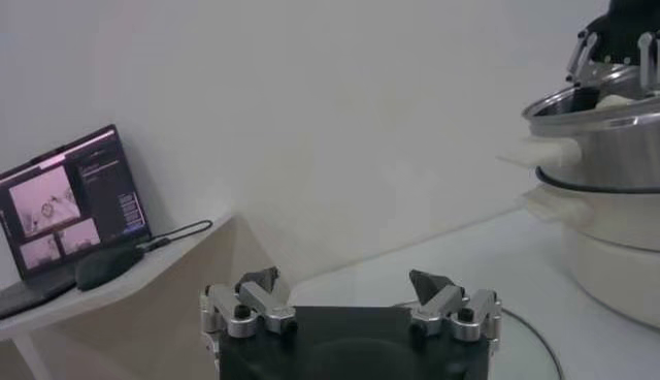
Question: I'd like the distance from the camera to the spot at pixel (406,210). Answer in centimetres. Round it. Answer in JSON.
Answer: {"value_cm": 69}

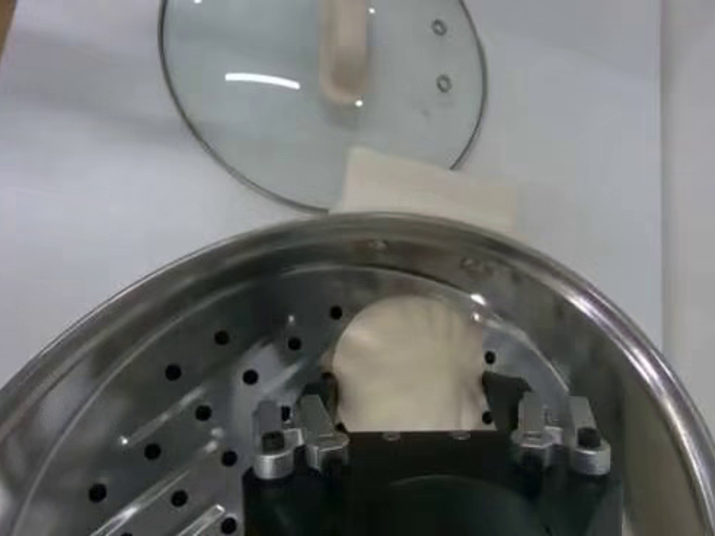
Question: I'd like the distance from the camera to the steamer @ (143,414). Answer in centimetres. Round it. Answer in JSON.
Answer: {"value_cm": 24}

